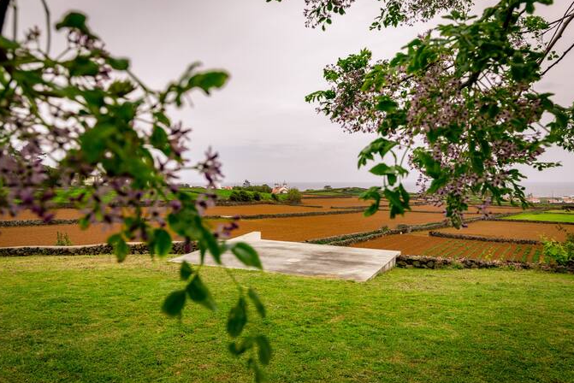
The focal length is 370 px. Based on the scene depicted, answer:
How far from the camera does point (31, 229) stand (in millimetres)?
24467

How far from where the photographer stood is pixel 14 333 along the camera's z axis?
21.3 feet

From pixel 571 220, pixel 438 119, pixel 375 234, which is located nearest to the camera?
pixel 438 119

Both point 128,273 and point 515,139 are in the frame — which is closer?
point 515,139

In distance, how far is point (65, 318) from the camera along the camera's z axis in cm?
727

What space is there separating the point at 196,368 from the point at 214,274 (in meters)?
5.77

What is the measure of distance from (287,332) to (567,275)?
11831 millimetres

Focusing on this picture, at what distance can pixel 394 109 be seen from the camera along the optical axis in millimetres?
2229

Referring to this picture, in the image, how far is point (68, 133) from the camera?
1.16 m

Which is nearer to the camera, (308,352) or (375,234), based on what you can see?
(308,352)

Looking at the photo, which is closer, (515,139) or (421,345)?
(515,139)

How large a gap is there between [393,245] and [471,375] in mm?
17650

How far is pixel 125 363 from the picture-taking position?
5523 mm

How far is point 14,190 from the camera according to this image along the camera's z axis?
1.06 meters

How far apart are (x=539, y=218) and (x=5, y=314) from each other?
5483 centimetres

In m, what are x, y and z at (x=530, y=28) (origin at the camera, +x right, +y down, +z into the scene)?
(4.56, -3.05, 6.87)

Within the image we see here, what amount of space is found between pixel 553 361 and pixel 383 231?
2336 cm

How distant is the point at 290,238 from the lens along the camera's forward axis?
23.6 m

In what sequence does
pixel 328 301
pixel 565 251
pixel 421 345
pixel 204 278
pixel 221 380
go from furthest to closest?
pixel 565 251
pixel 204 278
pixel 328 301
pixel 421 345
pixel 221 380

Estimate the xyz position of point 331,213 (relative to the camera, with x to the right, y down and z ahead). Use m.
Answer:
(5.75, 2.82, 47.61)

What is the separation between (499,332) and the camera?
7.01 m

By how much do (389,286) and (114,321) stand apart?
694cm

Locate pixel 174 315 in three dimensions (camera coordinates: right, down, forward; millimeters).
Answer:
(-304, 336, 999)
